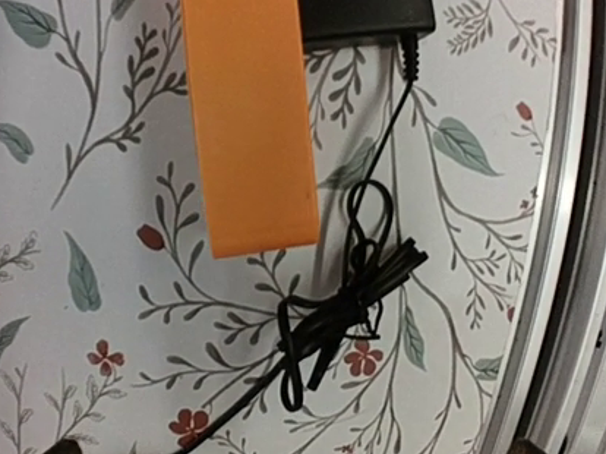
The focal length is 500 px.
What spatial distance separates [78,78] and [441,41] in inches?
5.41

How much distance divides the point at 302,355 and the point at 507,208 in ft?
0.333

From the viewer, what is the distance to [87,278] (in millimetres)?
179

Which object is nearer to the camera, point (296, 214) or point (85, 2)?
point (296, 214)

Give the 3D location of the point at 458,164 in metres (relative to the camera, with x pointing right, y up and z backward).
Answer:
(0.061, 0.024, -0.188)

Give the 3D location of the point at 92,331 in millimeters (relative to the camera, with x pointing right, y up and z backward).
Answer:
(-83, -42, -182)

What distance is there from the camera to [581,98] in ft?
0.635

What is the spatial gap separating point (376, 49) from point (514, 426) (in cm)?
18.5

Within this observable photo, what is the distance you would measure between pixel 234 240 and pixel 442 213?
0.303 ft

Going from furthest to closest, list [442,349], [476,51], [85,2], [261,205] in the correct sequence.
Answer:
[442,349], [476,51], [85,2], [261,205]

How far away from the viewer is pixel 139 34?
16.5 cm

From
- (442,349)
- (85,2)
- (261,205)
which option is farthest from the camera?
(442,349)

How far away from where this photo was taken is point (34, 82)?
163mm

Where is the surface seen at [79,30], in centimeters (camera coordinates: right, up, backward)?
(-8.2, 7.2, -16.2)

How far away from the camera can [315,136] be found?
0.179 metres

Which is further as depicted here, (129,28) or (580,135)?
(580,135)

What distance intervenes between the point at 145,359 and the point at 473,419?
5.81 inches

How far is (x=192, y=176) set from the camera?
0.177 meters

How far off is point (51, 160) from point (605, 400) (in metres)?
0.284

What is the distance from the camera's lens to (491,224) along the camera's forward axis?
0.637 feet

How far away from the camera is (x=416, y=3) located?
0.155m

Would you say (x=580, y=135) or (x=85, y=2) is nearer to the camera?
(x=85, y=2)

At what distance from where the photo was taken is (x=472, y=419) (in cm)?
21.0
